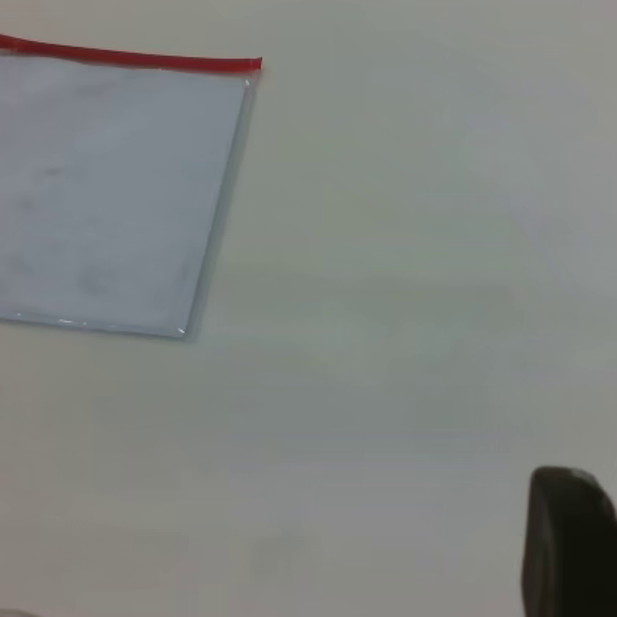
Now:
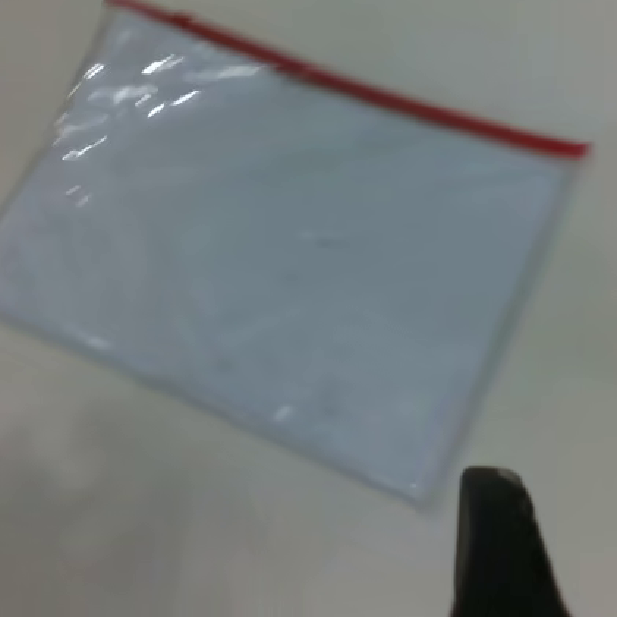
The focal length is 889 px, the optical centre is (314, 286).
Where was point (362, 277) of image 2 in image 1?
[98, 186]
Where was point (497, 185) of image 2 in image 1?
[193, 102]
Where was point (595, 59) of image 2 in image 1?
[249, 6]
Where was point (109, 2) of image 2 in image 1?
out of view
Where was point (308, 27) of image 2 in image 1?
[11, 13]
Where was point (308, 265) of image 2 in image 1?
[49, 186]
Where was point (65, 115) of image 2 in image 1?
out of view
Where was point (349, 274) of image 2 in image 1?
[86, 185]
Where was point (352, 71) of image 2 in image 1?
[56, 39]
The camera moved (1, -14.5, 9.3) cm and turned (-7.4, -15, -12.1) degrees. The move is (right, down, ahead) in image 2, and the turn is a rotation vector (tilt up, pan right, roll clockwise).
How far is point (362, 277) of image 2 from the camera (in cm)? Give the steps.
Match in image 1: (98, 186)
Lens distortion: small
Corrected for the turn = (98, 186) rotated by (7.4, 15, 12.1) degrees = (369, 53)
Disparity in y = 53 - 277 = -224 px
Pixels from centre = 53 - 286 = -233 px
Depth = (focal length * move down - pixels from centre * move ahead) / disparity = (889 * (-14.5) - (-233) * 9.3) / (-224) = (-12890.5 - (-2166.9)) / (-224) = -10723.6 / (-224) = 47.9 cm
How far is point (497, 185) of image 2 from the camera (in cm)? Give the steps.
Match in image 1: (193, 102)
Lens distortion: small
Corrected for the turn = (193, 102) rotated by (7.4, 15, 12.1) degrees = (481, -20)
Disparity in y = -20 - 185 = -205 px
Pixels from centre = -20 - 286 = -306 px
Depth = (focal length * move down - pixels from centre * move ahead) / disparity = (889 * (-14.5) - (-306) * 9.3) / (-205) = (-12890.5 - (-2845.8)) / (-205) = -10044.7 / (-205) = 49.0 cm
